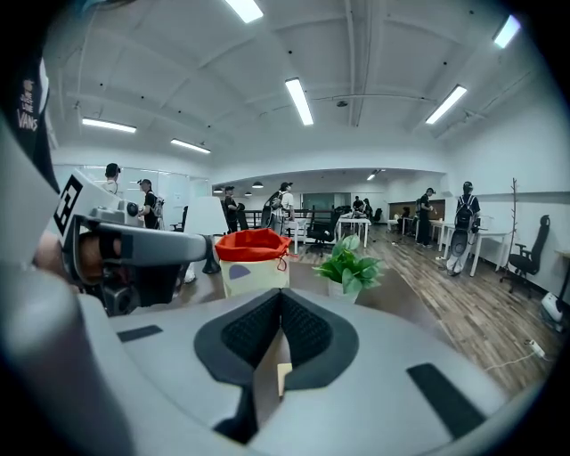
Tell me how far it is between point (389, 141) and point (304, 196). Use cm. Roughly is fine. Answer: I get 358 cm.
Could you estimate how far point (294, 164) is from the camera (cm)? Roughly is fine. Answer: About 385 cm.
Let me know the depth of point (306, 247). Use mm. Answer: About 3494 mm.
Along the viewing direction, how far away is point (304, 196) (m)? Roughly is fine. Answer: Around 5.47 m.
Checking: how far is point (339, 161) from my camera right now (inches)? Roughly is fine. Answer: The depth is 133 in.
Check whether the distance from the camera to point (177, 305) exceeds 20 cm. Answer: yes
